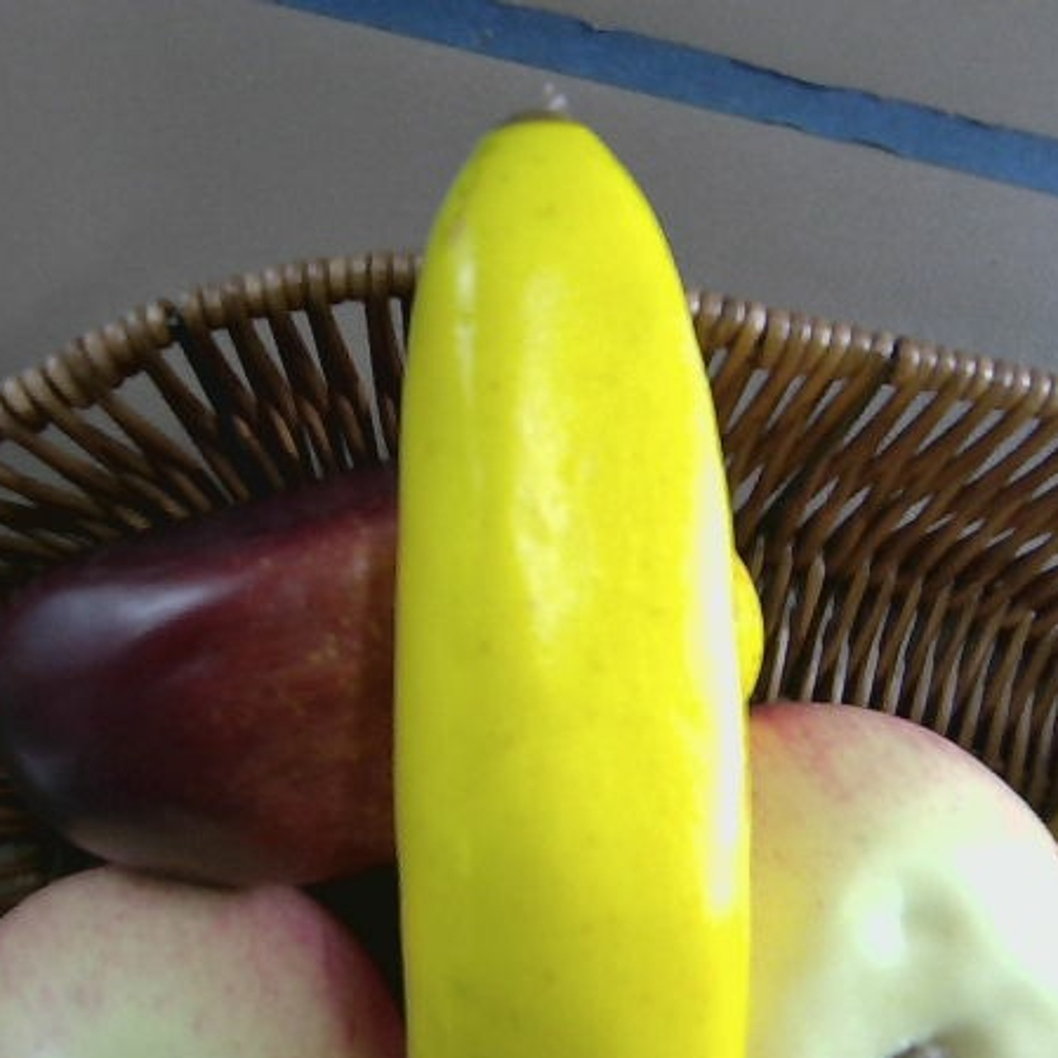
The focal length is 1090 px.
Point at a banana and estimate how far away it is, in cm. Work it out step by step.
Position in the image: (573, 776)
Endpoints: (397, 622), (731, 622)
Size in pixels = 731 - 397 = 334 px
Real size ≈ 3.8 cm
Distance from the camera = focal length · real size / size in pixels = 1090 · 3.8 / 334 = 12.4 cm
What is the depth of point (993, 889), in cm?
14.7
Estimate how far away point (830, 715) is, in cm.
17.3
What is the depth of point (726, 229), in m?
0.205
